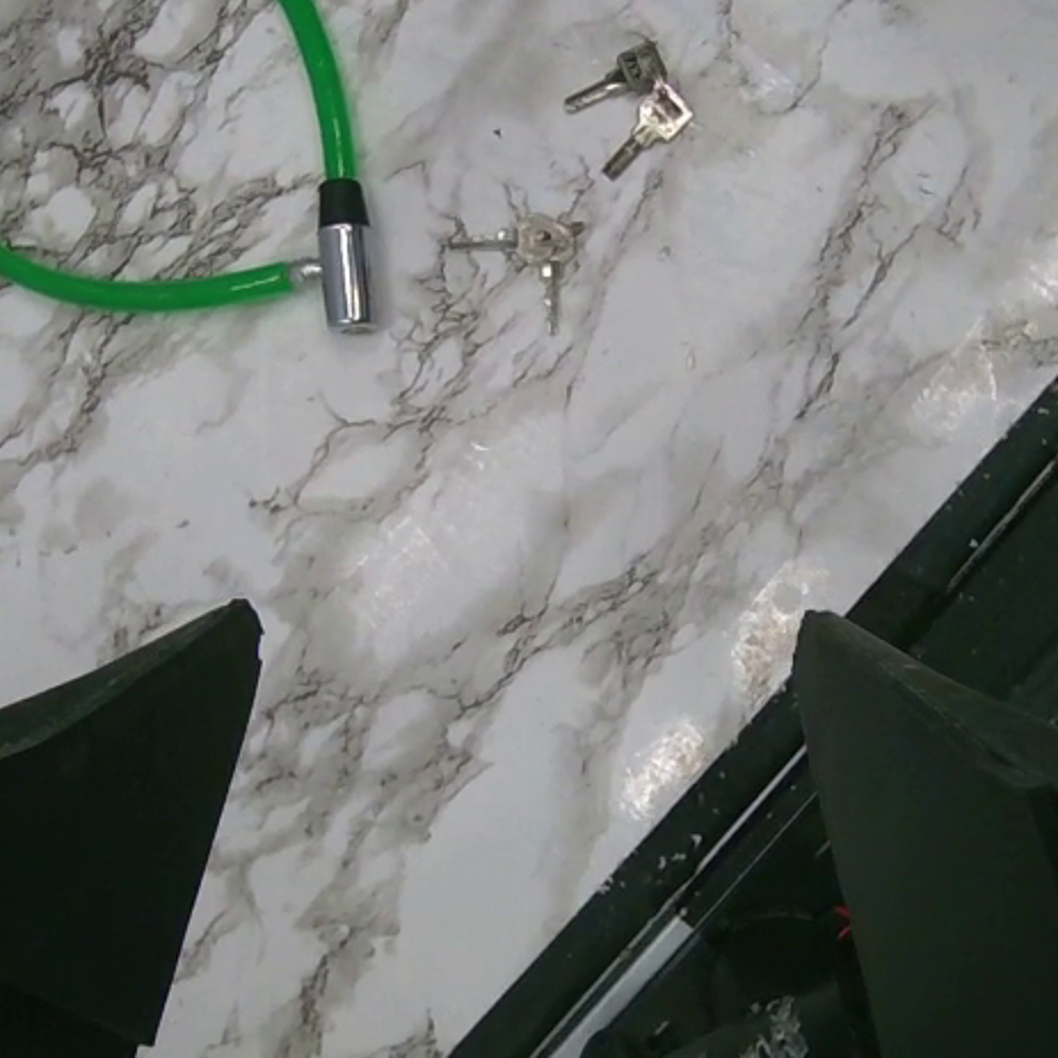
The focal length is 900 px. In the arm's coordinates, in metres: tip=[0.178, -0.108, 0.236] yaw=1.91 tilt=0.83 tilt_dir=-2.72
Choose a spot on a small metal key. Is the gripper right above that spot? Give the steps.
Small metal key: at (640, 69)
Going straight down, the gripper lands at: (598, 541)
Gap right in the image ~ 0.017 m
Gap up in the image ~ 0.186 m
Image right, in the arm's axes = (cos(yaw), sin(yaw)) = (cos(1.91), sin(1.91)) = (-0.333, 0.943)
Image up, in the arm's axes = (-sin(yaw), cos(yaw)) = (-0.943, -0.333)
Move = gap right * image right + gap up * image up = 0.017 * (-0.333, 0.943) + 0.186 * (-0.943, -0.333) = (-0.181, -0.046) m
New position = tip + move = (0.178, -0.108) + (-0.181, -0.046) = (-0.003, -0.154) m
Length of the move = sqrt((-0.181)**2 + (-0.046)**2) = 0.187 m
Lined up (within 0.02 m)? 0.187 >= 0.02, so no
